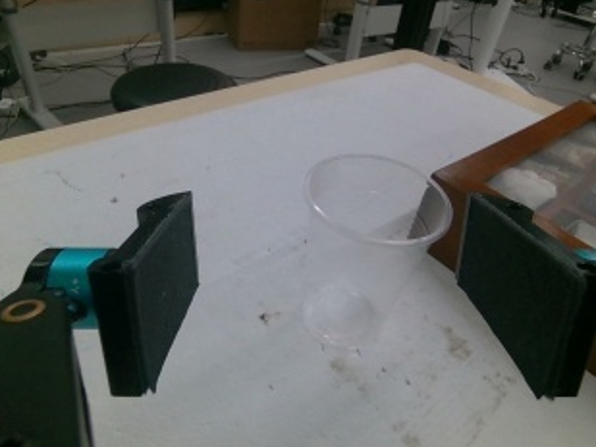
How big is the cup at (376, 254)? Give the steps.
Real size ≈ 10.2 cm
Edges: (374, 338), (379, 157)
Apparent size = √((379 - 374)² + (338 - 157)²) = 181 px
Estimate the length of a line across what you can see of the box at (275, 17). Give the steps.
Real size ≈ 54.0 cm
Edges: (230, 17), (319, 17)
Apparent size = 319 - 230 = 89 px
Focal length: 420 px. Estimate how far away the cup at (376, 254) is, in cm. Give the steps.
Distance = focal length · real size / apparent size = 420 · 10.2 / 181 = 23.7 cm
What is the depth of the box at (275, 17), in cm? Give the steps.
Distance = focal length · real size / apparent size = 420 · 54.0 / 89 = 254.8 cm
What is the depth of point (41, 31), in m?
1.492
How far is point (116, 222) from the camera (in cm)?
30.3
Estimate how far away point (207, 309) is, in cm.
25.2
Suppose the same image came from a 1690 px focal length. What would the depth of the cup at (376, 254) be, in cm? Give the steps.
Distance = focal length · real size / apparent size = 1690 · 10.2 / 181 = 95.2 cm
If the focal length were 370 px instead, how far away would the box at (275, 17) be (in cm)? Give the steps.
Distance = focal length · real size / apparent size = 370 · 54.0 / 89 = 224.5 cm
